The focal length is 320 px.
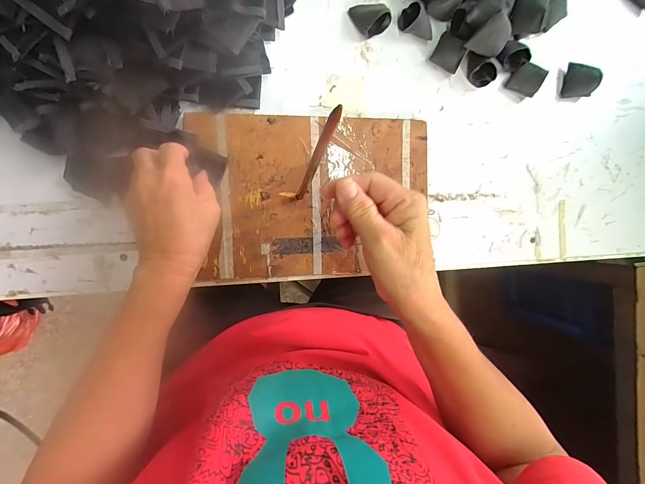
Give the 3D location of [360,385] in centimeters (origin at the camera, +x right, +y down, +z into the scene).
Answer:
(3.2, 12.3, 26.8)

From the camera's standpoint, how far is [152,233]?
10.26 inches

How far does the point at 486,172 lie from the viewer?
39.9cm

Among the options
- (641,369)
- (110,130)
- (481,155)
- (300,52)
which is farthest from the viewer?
(641,369)

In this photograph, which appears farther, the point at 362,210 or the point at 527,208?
the point at 527,208

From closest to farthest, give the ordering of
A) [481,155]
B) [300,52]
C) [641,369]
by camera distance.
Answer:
[300,52], [481,155], [641,369]

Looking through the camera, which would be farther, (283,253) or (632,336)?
(632,336)

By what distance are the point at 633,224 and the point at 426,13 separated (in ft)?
1.26

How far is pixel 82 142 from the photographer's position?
304mm

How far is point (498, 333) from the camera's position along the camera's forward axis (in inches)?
41.31

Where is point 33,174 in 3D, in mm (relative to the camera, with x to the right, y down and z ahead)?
(-288, -68, 315)

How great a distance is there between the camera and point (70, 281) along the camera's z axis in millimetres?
330

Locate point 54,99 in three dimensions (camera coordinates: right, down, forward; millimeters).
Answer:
(-239, -127, 281)

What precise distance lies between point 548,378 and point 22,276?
113.2cm

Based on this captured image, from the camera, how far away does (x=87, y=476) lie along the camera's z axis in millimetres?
231

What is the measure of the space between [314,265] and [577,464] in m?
0.27

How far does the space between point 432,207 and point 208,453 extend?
33.3cm

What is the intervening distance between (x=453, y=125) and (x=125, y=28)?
1.139 ft

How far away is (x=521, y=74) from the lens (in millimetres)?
387

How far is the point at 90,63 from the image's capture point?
26.1cm

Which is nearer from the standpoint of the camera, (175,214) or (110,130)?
(175,214)

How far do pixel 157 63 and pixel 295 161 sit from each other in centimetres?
15.4

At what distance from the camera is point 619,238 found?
423 mm
